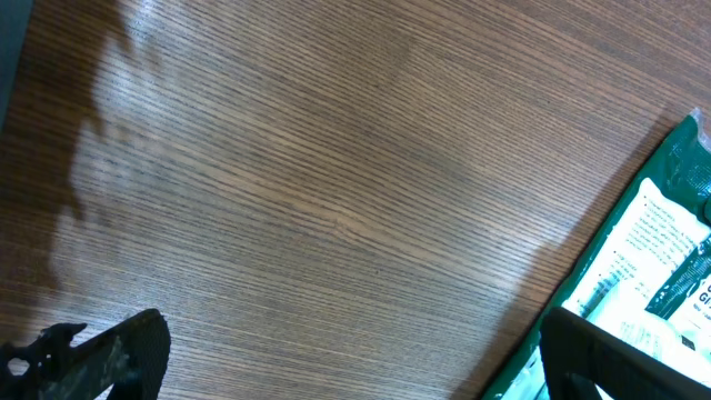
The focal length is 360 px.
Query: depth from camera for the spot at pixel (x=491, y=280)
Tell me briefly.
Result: Approximately 19.5 centimeters.
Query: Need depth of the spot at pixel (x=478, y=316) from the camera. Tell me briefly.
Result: It's about 19.7 centimeters away.
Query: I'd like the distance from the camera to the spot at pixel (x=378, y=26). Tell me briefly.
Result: The spot at pixel (x=378, y=26) sits about 16.5 centimeters away.
